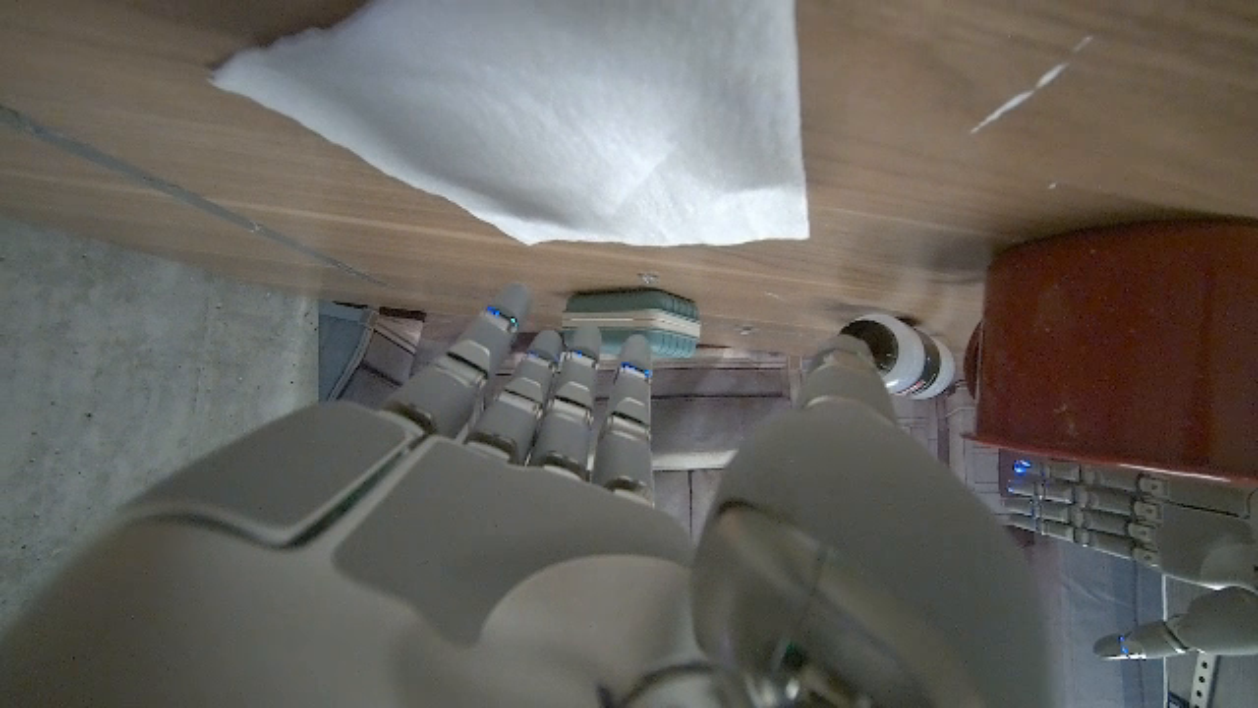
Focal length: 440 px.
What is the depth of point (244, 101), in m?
0.139
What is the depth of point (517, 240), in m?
0.260
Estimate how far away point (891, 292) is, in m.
0.285
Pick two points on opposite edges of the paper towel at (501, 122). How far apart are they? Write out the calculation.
Physical size ≈ 15.4 cm
Edges: (301, 122), (799, 122)
Size in the image = 799 − 301 = 498 px
